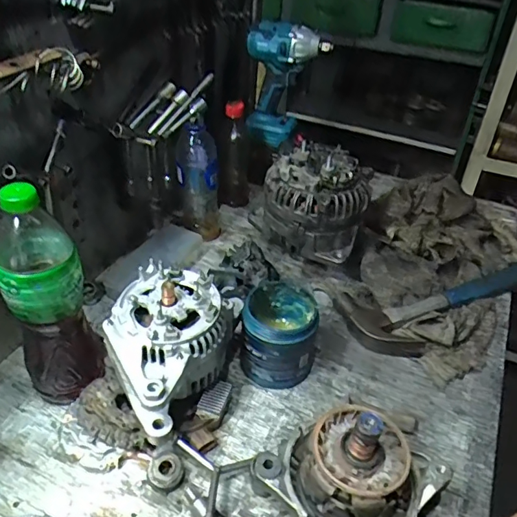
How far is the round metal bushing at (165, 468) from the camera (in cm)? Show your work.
Opposite edges: (166, 450), (166, 491)
Real size parallel to the image plane ≈ 4.2 cm
Apparent size = 491 − 450 = 41 px
Focal length ≈ 500 px
Depth = focal length × real size ÷ apparent size = 500 × 4.2 ÷ 41 = 51.2 cm
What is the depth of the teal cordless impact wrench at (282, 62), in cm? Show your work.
Opposite edges: (306, 26), (253, 134)
Real size parallel to the image plane ≈ 21.3 cm
Apparent size = √((306 − 253)² + (134 − 26)²) = 120 px
Depth = focal length × real size ÷ apparent size = 500 × 21.3 ÷ 120 = 88.8 cm
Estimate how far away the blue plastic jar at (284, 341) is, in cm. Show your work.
Opposite edges: (279, 280), (279, 388)
Real size parallel to the image plane ≈ 13.5 cm
Apparent size = 388 − 280 = 108 px
Depth = focal length × real size ÷ apparent size = 500 × 13.5 ÷ 108 = 62.5 cm
